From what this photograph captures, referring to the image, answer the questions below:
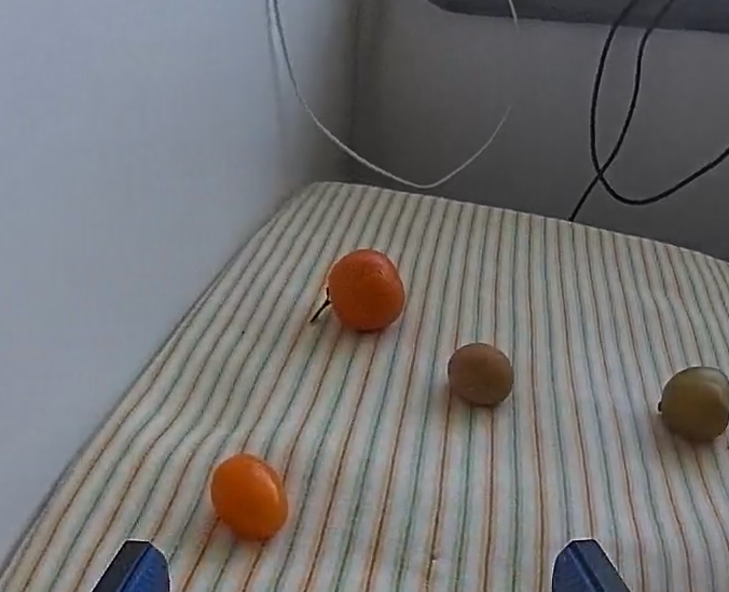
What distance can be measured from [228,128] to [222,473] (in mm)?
188

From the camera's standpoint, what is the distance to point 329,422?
0.254 m

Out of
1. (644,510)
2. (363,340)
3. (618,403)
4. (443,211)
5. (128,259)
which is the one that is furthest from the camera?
(443,211)

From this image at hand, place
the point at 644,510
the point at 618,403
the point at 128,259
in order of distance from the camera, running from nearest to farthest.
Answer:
the point at 644,510 < the point at 128,259 < the point at 618,403

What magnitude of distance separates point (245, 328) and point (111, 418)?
8.0 cm

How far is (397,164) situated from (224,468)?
416mm

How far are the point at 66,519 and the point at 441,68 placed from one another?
0.452 m

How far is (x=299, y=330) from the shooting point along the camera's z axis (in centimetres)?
30.7

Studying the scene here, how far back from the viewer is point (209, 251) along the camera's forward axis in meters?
0.332

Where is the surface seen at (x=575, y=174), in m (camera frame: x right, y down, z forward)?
(0.173, -0.103, 0.524)

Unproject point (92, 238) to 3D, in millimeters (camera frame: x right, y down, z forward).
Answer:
(-98, -22, 225)

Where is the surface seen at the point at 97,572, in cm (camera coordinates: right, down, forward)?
(-8.6, 8.6, 18.6)

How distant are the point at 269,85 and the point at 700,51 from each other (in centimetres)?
34.4

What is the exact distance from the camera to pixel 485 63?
51.7 centimetres

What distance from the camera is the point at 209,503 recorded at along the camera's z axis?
0.215 meters

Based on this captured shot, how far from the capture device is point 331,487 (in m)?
0.222

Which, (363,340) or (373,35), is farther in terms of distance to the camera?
(373,35)

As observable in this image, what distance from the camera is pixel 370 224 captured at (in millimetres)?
401

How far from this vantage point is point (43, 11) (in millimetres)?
171

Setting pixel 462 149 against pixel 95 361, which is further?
pixel 462 149

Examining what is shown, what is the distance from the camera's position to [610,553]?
20.3cm

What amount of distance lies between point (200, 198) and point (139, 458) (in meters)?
0.134

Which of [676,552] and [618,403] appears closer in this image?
[676,552]
